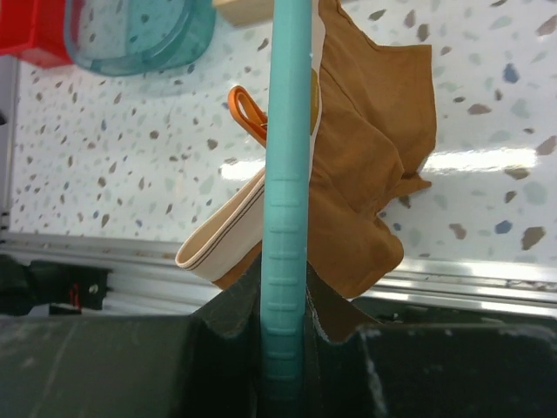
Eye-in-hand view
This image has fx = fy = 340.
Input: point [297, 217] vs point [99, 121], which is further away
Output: Point [99, 121]
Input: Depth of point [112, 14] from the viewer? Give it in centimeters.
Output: 59.9 centimeters
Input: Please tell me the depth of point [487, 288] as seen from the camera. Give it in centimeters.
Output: 34.4 centimeters
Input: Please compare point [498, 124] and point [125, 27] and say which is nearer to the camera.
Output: Point [498, 124]
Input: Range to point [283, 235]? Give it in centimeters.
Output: 7.9 centimeters
